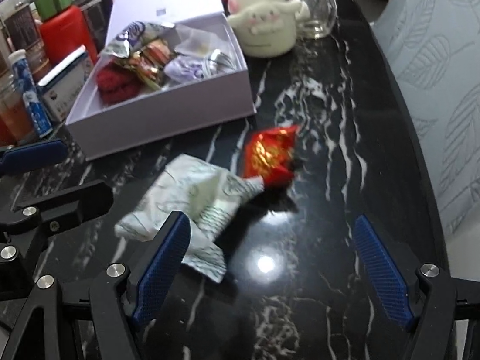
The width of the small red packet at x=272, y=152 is 1.7 inches.
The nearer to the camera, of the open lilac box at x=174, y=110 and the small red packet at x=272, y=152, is the small red packet.
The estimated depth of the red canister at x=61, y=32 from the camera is 13.6 inches.
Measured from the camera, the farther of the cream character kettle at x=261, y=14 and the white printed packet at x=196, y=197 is the cream character kettle.
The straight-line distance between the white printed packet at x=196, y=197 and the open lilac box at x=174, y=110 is 5.2 inches.
